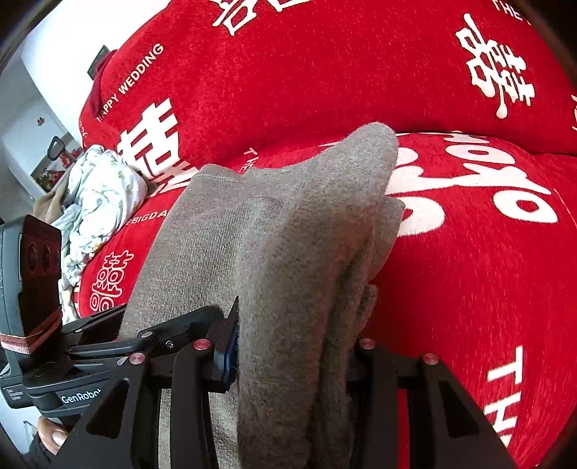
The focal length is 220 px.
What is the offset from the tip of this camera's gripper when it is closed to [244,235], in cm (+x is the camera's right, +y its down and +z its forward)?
(-2.5, -4.4, 0.9)

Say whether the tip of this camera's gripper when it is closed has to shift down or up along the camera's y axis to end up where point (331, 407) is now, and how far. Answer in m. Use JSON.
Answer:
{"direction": "down", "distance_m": 0.024}

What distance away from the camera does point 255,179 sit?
0.686ft

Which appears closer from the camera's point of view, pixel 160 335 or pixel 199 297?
pixel 160 335

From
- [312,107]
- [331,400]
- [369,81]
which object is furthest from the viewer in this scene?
[312,107]

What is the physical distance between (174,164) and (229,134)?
22.7 cm

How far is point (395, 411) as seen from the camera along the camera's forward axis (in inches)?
1.87

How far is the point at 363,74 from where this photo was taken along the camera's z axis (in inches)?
10.18

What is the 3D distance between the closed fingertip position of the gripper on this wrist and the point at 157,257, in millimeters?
102

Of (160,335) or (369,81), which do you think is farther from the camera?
(369,81)

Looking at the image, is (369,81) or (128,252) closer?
(369,81)

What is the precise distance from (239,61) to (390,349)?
49.1cm

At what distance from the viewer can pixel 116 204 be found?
530 mm

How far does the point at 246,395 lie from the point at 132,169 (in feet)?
2.44

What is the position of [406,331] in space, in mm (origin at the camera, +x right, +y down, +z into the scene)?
(93, 64, 140)

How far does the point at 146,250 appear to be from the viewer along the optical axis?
42.4cm

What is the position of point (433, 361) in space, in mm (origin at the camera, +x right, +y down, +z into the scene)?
(60, 46, 65)

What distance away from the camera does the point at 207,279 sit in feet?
0.43

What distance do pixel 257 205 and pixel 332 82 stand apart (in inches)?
11.62

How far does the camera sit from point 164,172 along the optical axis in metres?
0.58

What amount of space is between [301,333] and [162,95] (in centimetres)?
65.4

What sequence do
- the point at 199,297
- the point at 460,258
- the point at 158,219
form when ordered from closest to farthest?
the point at 199,297 → the point at 460,258 → the point at 158,219

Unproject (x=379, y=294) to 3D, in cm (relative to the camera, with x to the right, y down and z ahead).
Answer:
(7.8, 3.9, 16.6)

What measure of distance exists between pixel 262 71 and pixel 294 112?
0.10 m

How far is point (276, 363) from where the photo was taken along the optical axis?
69mm

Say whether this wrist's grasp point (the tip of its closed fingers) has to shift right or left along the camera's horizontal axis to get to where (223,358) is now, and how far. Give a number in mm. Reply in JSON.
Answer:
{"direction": "left", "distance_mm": 24}

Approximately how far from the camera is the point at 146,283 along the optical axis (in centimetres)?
13.3
